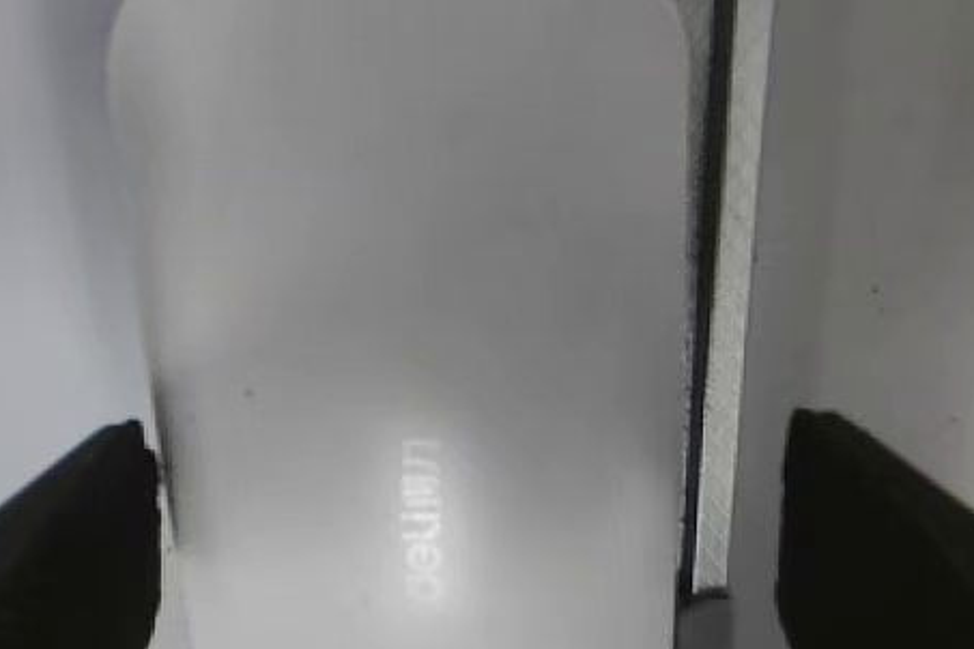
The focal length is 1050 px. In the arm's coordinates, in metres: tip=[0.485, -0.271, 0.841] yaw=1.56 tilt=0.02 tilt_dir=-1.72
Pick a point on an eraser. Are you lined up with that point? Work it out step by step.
Eraser: at (467, 439)
Going straight down, the gripper lands at: (465, 476)
Error right in the picture ≈ 0.000 m
Error up in the picture ≈ 0.004 m
Picture right, in the arm's axes = (cos(yaw), sin(yaw)) = (cos(1.56), sin(1.56)) = (0.011, 1.000)
Picture up, in the arm's axes = (-sin(yaw), cos(yaw)) = (-1.000, 0.011)
Move = error right * picture right + error up * picture up = 0.000 * (0.011, 1.000) + 0.004 * (-1.000, 0.011) = (-0.004, 0.000) m
Goal = tip + move = (0.485, -0.271) + (-0.004, 0.000) = (0.481, -0.271) m
Distance to move = sqrt((-0.004)^2 + 0.000^2) = 0.004 m
Lined up (within 0.02 m)? 0.004 < 0.02, so yes
